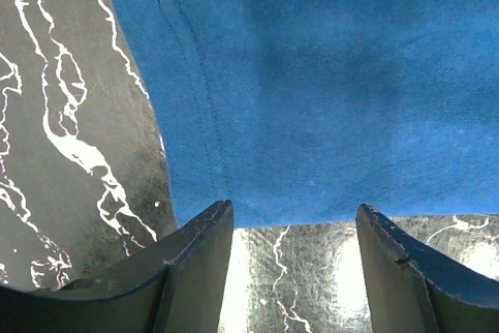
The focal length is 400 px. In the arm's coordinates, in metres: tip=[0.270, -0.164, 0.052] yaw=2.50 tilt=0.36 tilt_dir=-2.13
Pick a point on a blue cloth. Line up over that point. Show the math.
Blue cloth: at (407, 62)
Going straight down, the gripper lands at: (298, 169)
Offset right in the image ≈ 0.042 m
Offset up in the image ≈ 0.048 m
Image right, in the arm's axes = (cos(yaw), sin(yaw)) = (cos(2.50), sin(2.50)) = (-0.801, 0.598)
Image up, in the arm's axes = (-sin(yaw), cos(yaw)) = (-0.598, -0.801)
Move = offset right × image right + offset up × image up = 0.042 × (-0.801, 0.598) + 0.048 × (-0.598, -0.801) = (-0.062, -0.013) m
Goal = tip + move = (0.270, -0.164) + (-0.062, -0.013) = (0.208, -0.177) m
Distance to move = √((-0.062)² + (-0.013)²) = 0.063 m
Lined up already (within 0.02 m)? 0.063 ≥ 0.02, so no
